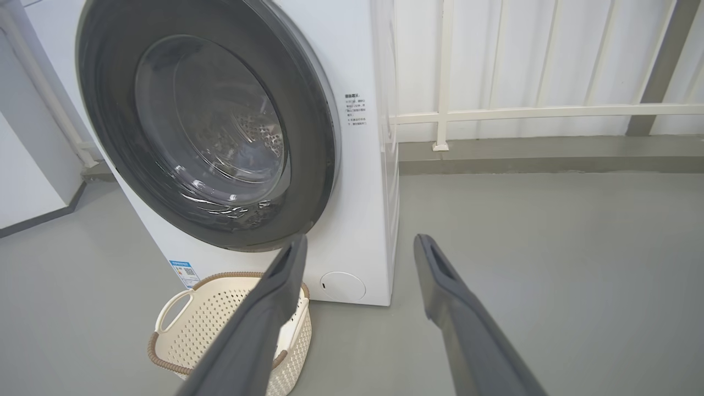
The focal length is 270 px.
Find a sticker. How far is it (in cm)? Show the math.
Position in the image: (355, 103)
Edges: (355, 93), (356, 125)
Apparent size = √((356 - 355)² + (125 - 93)²) = 32 px
Actual size ≈ 4.3 cm
Depth = focal length · actual size / apparent size = 270 · 4.3 / 32 = 36.3 cm
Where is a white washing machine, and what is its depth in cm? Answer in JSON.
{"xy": [292, 87], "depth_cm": 34.6}
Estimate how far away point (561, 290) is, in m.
0.591
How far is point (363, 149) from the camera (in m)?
0.411
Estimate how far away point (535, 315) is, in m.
0.551
